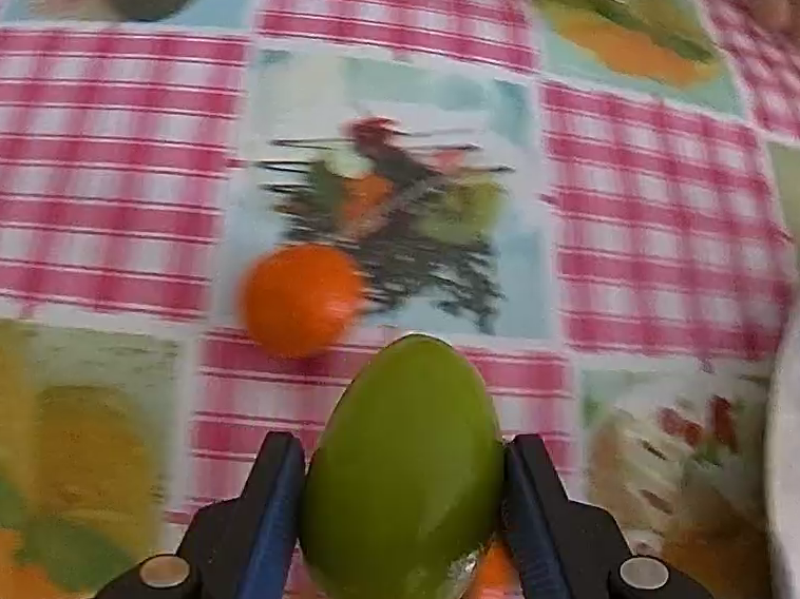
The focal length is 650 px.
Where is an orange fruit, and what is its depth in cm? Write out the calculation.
Location: (303, 298)
Edge pixels: (237, 301), (364, 301)
Apparent size = 364 − 237 = 127 px
Physical size ≈ 3.7 cm
Depth = focal length × physical size / apparent size = 650 × 3.7 / 127 = 18.9 cm
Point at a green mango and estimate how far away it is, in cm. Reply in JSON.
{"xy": [401, 486], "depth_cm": 10.2}
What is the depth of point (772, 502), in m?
0.176
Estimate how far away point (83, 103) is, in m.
0.225
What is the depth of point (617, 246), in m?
0.244
